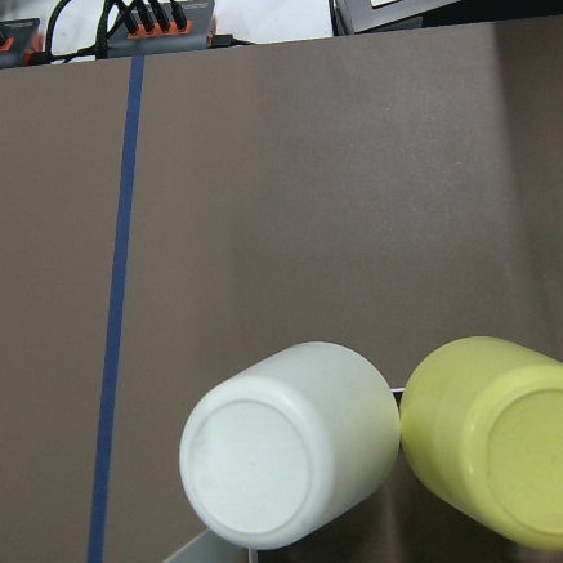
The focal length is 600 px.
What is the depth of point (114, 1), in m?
0.480
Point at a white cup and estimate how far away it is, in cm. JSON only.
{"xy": [291, 441], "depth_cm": 19.7}
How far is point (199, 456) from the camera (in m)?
0.207
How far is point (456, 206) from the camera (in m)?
0.370
